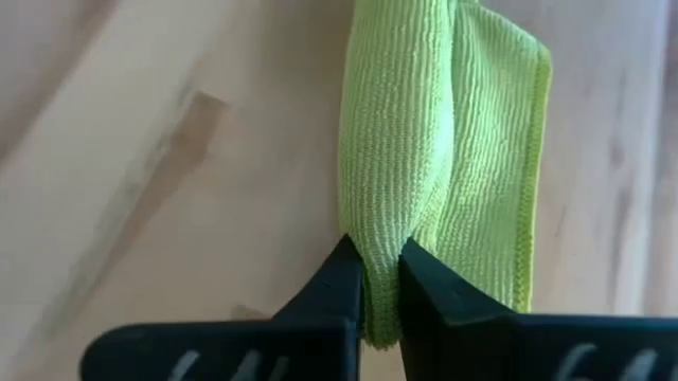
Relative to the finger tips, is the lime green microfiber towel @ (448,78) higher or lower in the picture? The lime green microfiber towel @ (448,78) is higher in the picture.
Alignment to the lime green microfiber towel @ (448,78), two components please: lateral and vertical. Move 2.5 cm right and 5.1 cm up to align with the lime green microfiber towel @ (448,78).
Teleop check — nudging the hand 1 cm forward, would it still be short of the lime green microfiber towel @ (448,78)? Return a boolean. true
